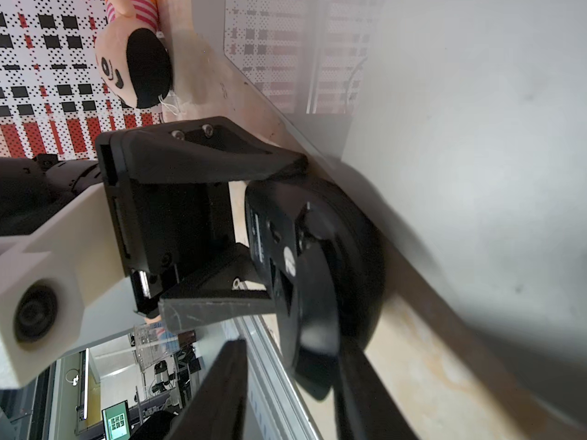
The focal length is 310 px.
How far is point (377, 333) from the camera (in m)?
0.12
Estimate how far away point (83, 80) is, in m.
0.60
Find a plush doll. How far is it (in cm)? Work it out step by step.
Position in the image: (133, 61)
Endpoints: (94, 50), (156, 36)
Apparent size = √((156 - 94)² + (50 - 36)²) = 64 px
Actual size ≈ 8.4 cm
Distance = focal length × actual size / apparent size = 310 × 8.4 / 64 = 40.7 cm
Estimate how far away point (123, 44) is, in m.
0.41
